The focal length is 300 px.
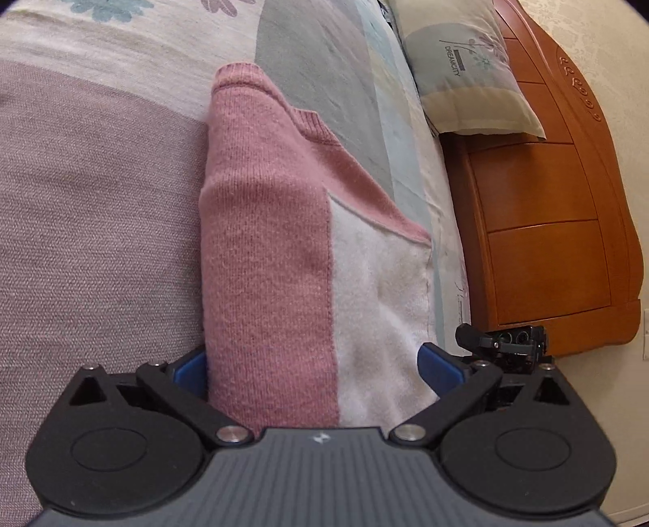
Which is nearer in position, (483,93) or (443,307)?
(443,307)

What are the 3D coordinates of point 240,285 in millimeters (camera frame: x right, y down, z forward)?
(-34, 5, 121)

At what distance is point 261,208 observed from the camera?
12.8cm

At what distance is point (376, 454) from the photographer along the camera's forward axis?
0.057m

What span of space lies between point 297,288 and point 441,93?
75.9 centimetres

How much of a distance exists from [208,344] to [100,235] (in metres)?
0.065

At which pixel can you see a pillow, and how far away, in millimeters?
[466,81], 609 millimeters

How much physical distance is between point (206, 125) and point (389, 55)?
0.584 metres

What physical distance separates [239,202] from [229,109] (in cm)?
5.5

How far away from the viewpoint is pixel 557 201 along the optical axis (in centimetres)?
66.9

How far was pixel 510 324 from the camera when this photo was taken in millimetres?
711

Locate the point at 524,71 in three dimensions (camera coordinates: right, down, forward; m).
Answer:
(0.698, -0.700, 0.702)

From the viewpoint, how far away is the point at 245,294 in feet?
0.399

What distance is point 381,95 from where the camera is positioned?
41.7 cm

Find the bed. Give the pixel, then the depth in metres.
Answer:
[81, 202], 0.091 metres

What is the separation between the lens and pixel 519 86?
71.2 cm

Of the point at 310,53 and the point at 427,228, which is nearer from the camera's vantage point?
the point at 310,53

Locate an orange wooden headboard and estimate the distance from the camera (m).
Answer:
[546, 223], 0.682 m

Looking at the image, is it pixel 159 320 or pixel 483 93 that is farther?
pixel 483 93

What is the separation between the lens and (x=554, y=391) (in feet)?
0.238
